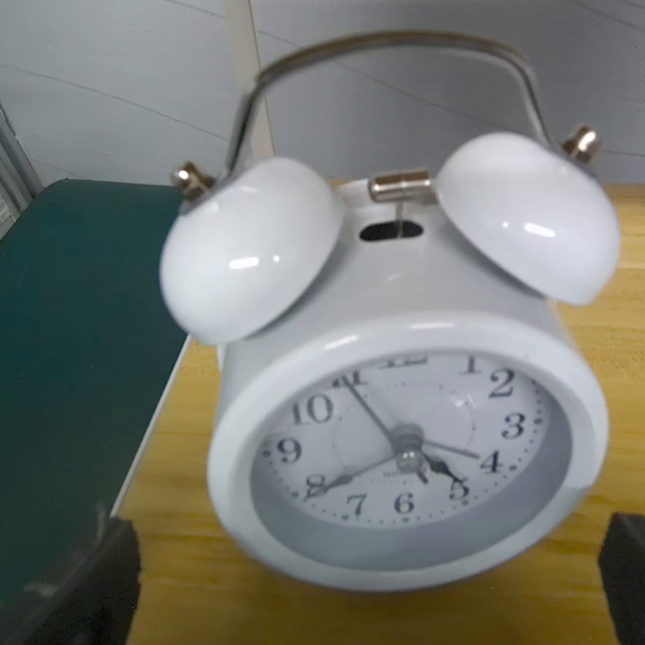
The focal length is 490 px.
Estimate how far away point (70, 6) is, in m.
0.442
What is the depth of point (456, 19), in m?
0.408
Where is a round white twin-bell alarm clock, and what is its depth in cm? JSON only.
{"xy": [412, 425], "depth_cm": 10.2}
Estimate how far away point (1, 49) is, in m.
0.476
